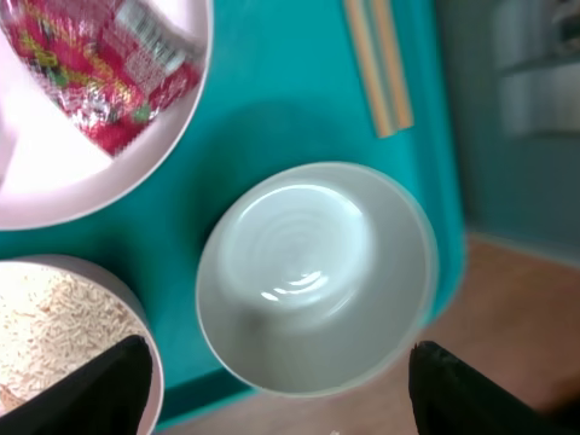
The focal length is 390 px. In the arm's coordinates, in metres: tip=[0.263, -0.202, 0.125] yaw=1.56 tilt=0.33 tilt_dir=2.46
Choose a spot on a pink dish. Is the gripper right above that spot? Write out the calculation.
Pink dish: pixel (54, 179)
Spot straight below the gripper: (232, 235)
Gap right in the picture ≈ -0.086 m
Gap up in the picture ≈ 0.031 m
Picture right, in the arm's axes = (cos(yaw), sin(yaw)) = (cos(1.56), sin(1.56)) = (0.011, 1.000)
Picture up, in the arm's axes = (-sin(yaw), cos(yaw)) = (-1.000, 0.011)
Move = gap right · picture right + gap up · picture up = -0.086 · (0.011, 1.000) + 0.031 · (-1.000, 0.011) = (-0.032, -0.086) m
Goal = tip + move = (0.263, -0.202) + (-0.032, -0.086) = (0.231, -0.288) m
Length of the move = √((-0.032)² + (-0.086)²) = 0.092 m
Lined up (within 0.02 m)? 0.092 ≥ 0.02, so no
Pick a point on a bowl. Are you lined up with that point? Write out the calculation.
Bowl: pixel (318, 267)
Spot straight below the gripper: (232, 235)
Gap right in the picture ≈ 0.051 m
Gap up in the picture ≈ -0.023 m
Picture right, in the arm's axes = (cos(yaw), sin(yaw)) = (cos(1.56), sin(1.56)) = (0.011, 1.000)
Picture up, in the arm's axes = (-sin(yaw), cos(yaw)) = (-1.000, 0.011)
Move = gap right · picture right + gap up · picture up = 0.051 · (0.011, 1.000) + (-0.023) · (-1.000, 0.011) = (0.024, 0.051) m
Goal = tip + move = (0.263, -0.202) + (0.024, 0.051) = (0.287, -0.151) m
Length of the move = √(0.024² + 0.051²) = 0.056 m
Lined up (within 0.02 m)? 0.056 ≥ 0.02, so no
